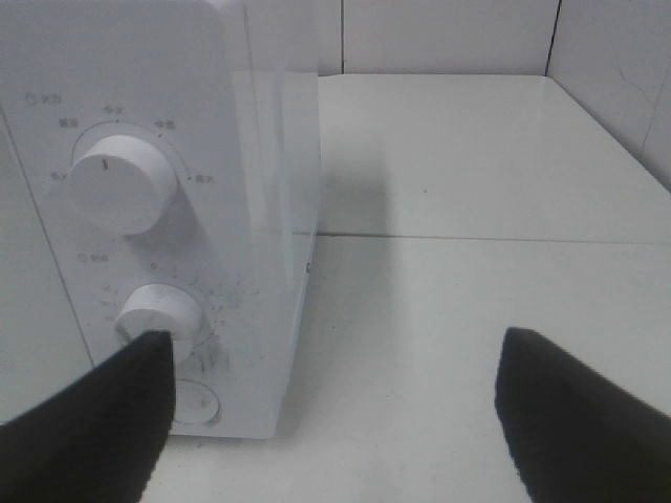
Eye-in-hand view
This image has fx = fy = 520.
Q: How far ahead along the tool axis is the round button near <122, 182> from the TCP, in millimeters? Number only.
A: 91
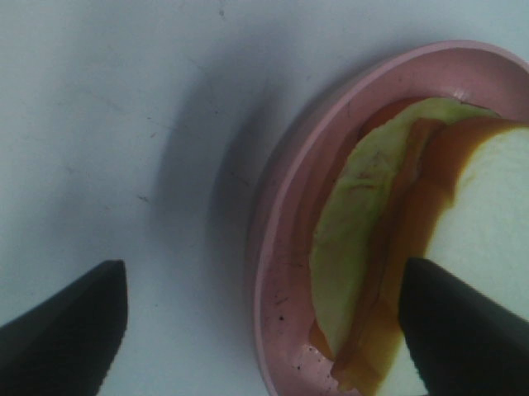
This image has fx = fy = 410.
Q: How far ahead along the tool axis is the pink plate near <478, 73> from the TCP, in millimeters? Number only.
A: 95
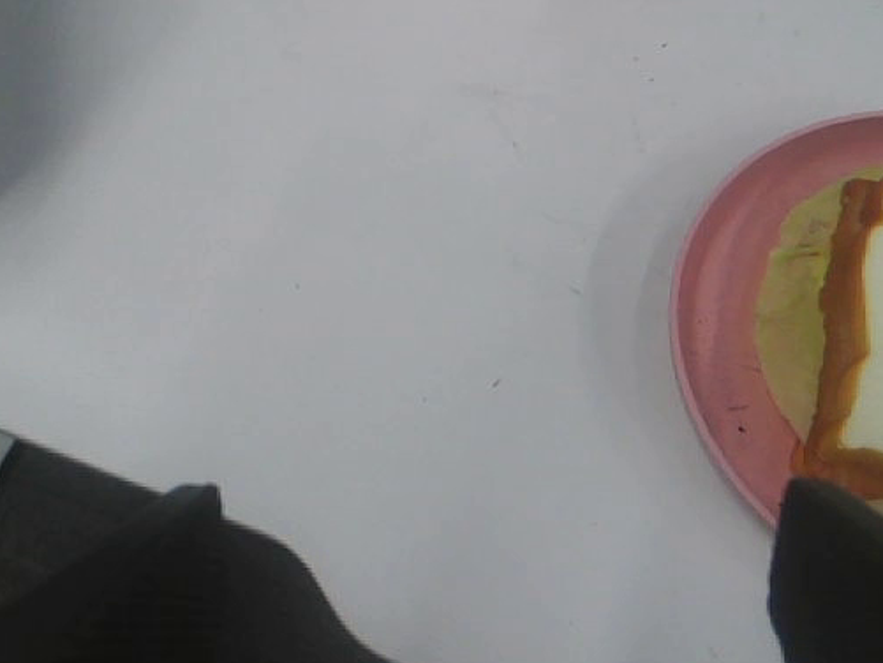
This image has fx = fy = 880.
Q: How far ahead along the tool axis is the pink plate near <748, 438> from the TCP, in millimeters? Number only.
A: 204
